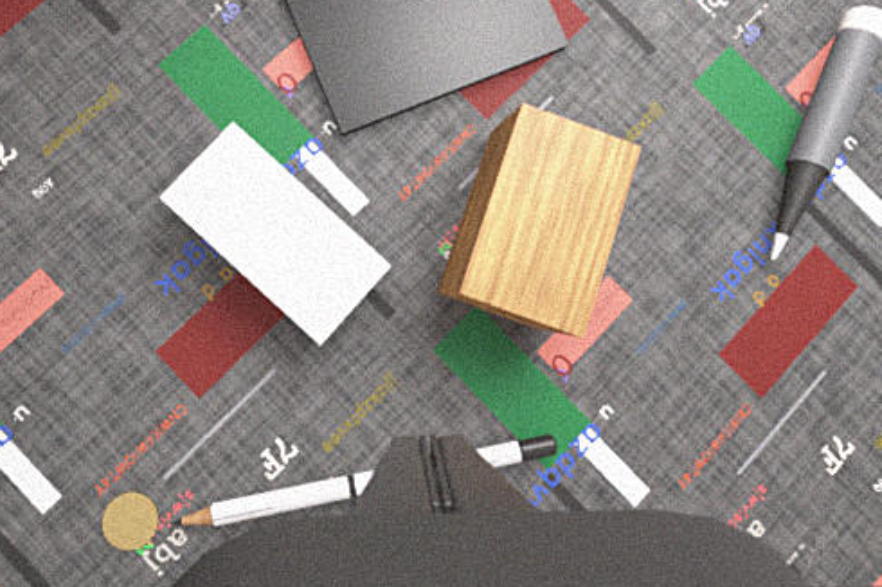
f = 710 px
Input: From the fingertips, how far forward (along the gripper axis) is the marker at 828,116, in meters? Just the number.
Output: 0.159
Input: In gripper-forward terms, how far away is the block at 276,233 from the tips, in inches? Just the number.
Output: 4.7
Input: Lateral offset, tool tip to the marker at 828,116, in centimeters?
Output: right 17.6
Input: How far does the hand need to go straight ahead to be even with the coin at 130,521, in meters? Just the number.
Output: 0.125
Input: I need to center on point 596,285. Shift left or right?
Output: right
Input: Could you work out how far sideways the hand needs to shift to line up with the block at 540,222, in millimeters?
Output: right 47
